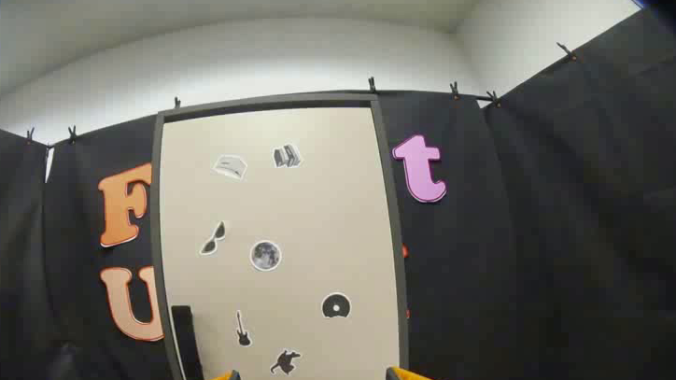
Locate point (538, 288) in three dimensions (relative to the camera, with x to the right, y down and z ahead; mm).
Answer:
(758, 367, 903)

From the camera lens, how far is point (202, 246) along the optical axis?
1.277 feet

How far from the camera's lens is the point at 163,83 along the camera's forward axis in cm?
117.1

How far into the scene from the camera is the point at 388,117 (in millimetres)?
1135

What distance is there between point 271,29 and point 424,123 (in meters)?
0.959

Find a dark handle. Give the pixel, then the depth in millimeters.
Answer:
(186, 344), 324 millimeters

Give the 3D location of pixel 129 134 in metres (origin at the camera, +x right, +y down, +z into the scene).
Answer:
(-0.816, -0.302, 1.013)

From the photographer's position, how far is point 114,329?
0.734 meters

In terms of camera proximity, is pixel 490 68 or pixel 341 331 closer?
pixel 341 331

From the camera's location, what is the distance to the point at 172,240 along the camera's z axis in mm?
385

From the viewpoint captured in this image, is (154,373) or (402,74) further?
(402,74)

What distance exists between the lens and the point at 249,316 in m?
0.369

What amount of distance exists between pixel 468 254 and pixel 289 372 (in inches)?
33.48

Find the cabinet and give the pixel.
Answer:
[281,291]

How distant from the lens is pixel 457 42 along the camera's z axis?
1.547m

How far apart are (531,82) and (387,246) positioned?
1138 millimetres

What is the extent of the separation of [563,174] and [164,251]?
120.1 centimetres

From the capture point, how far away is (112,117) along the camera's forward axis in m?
1.072

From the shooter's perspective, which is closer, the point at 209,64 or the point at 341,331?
the point at 341,331
